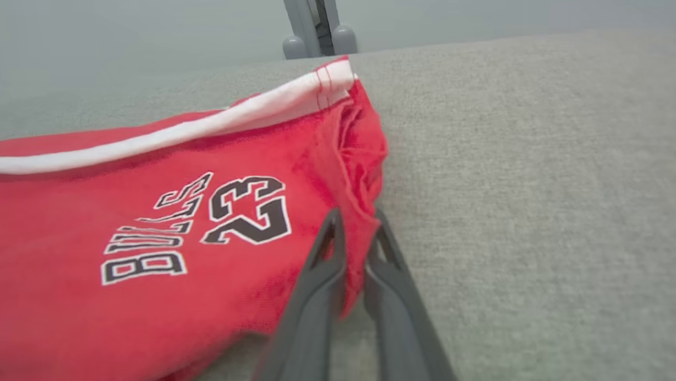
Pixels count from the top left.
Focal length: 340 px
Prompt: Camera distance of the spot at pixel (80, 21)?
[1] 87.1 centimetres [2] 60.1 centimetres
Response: [2]

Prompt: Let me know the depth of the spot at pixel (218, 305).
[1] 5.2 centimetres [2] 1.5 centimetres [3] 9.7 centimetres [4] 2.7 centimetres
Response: [3]

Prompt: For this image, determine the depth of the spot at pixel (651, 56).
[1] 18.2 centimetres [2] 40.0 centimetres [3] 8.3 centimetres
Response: [1]

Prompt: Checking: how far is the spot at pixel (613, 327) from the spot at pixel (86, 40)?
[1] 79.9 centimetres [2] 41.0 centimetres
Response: [1]

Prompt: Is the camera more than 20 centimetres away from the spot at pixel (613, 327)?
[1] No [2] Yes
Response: [1]

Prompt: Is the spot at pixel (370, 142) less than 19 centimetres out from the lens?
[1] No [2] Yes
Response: [2]

